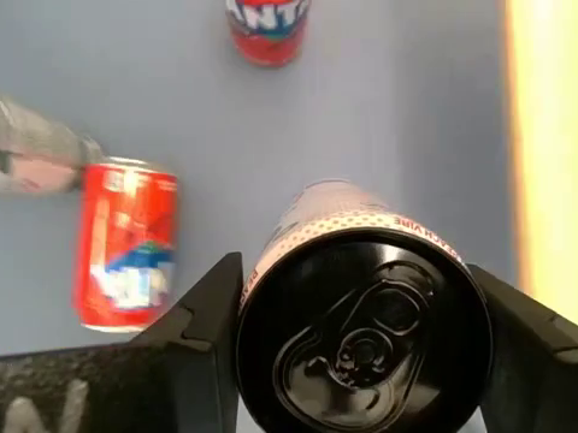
### Say the depth of the spot at pixel (x=257, y=171).
The depth is 349mm.

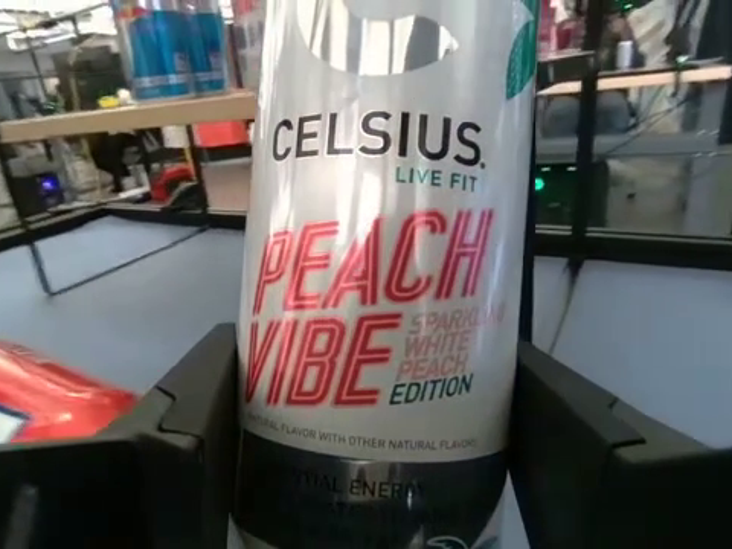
### Say the depth of the spot at pixel (x=354, y=336).
The depth is 73mm.

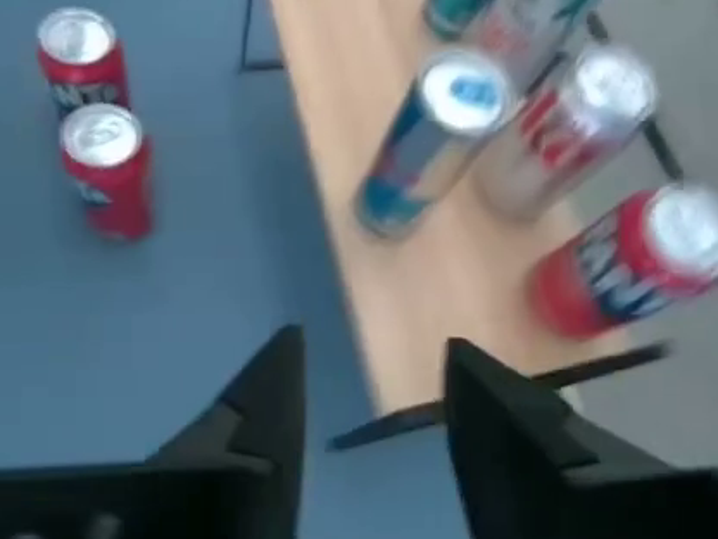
### Say the depth of the spot at pixel (x=421, y=475).
The depth is 477mm.

